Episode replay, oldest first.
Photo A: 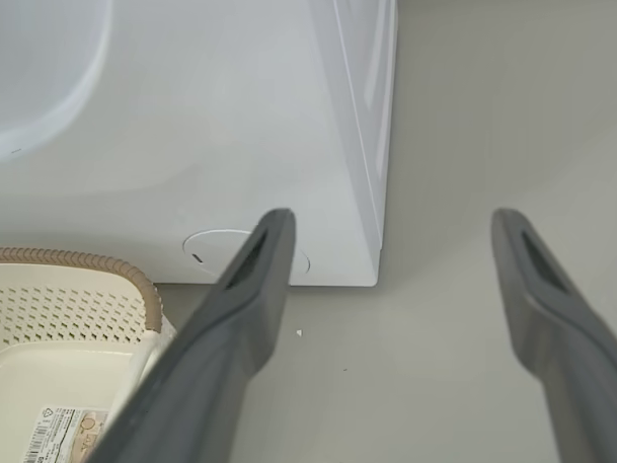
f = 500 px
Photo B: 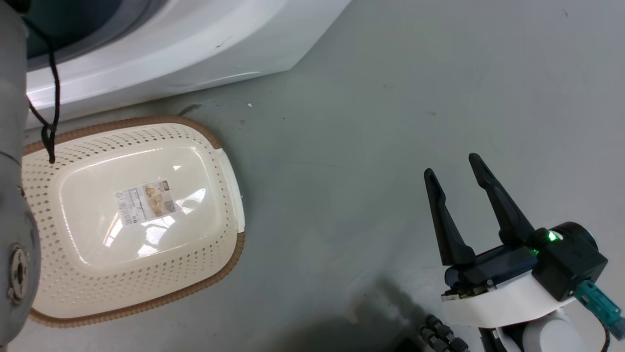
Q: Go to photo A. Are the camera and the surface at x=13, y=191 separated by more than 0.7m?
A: Nope
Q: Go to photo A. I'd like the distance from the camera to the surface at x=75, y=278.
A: 0.463m
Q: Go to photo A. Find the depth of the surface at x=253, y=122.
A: 0.314m
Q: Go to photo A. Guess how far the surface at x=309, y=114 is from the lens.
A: 0.302m
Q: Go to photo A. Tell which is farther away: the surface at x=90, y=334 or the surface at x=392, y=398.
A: The surface at x=90, y=334
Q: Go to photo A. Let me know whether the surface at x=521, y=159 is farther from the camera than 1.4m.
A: Nope
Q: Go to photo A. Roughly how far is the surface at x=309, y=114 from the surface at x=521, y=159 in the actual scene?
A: 0.382m
